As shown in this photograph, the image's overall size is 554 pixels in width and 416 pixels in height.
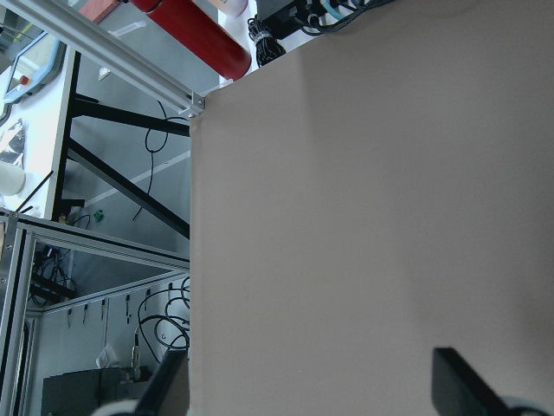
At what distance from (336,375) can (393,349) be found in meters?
0.07

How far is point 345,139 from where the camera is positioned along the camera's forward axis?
48.8 centimetres

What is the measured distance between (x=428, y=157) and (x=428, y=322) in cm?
16.9

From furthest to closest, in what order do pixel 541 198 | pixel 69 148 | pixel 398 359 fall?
pixel 69 148, pixel 398 359, pixel 541 198

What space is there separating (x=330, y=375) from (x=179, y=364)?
33.6 cm

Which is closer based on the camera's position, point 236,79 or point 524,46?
point 524,46

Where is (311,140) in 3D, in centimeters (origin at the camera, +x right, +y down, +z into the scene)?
(4.3, -8.8, 51.5)

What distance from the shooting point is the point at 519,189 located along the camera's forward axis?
0.37 m

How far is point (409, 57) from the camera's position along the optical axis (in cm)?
46.6

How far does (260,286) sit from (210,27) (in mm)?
391

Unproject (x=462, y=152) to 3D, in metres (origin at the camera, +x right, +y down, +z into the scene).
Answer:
(0.187, -0.058, 0.407)

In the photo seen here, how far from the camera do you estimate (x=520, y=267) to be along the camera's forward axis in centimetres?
35.5

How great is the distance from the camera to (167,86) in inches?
22.51

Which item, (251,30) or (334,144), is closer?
(334,144)

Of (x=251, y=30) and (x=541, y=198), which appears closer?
(x=541, y=198)

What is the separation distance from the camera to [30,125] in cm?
114.8

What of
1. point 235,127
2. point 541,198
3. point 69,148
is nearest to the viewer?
point 541,198

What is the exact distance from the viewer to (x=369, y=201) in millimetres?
451

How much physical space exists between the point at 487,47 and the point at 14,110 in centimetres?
133.5

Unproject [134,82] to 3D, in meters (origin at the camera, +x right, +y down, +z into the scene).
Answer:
(-0.194, -0.173, 0.547)

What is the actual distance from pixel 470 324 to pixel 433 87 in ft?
0.82

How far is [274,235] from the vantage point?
1.677 feet

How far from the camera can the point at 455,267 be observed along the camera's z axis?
0.38 metres
